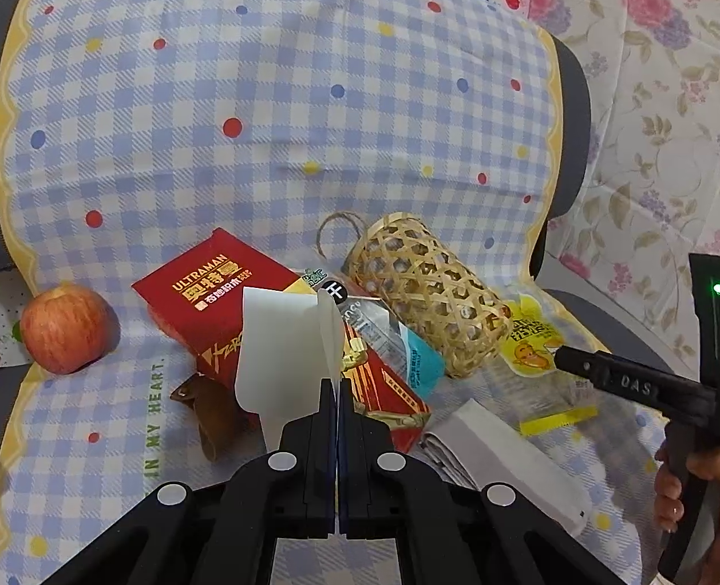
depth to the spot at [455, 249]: 385 millimeters.
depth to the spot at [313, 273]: 233 millimeters.
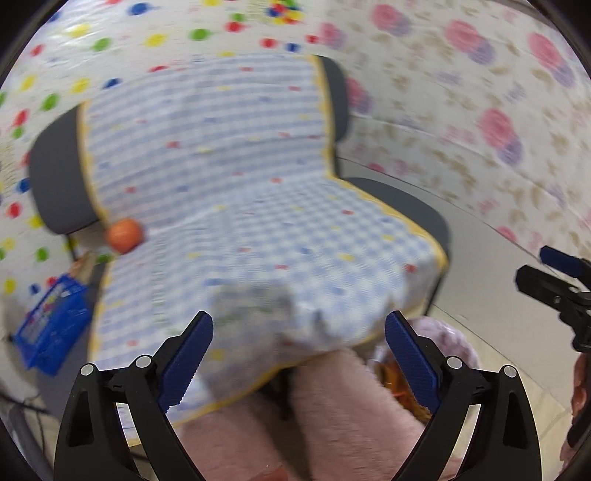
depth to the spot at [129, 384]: 50 millimeters.
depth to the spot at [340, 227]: 386 millimeters.
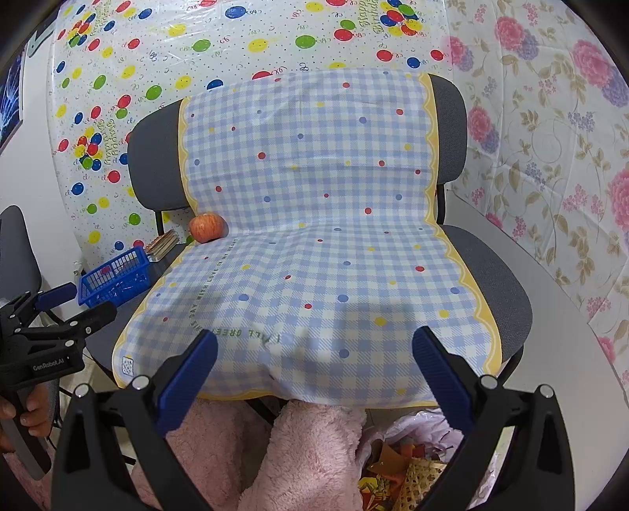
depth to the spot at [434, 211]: 520 millimeters.
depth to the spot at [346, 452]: 248 millimeters.
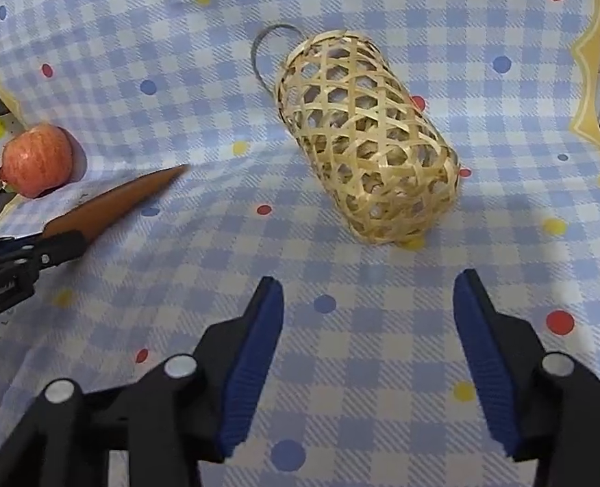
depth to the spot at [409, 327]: 201 millimeters.
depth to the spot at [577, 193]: 233 millimeters.
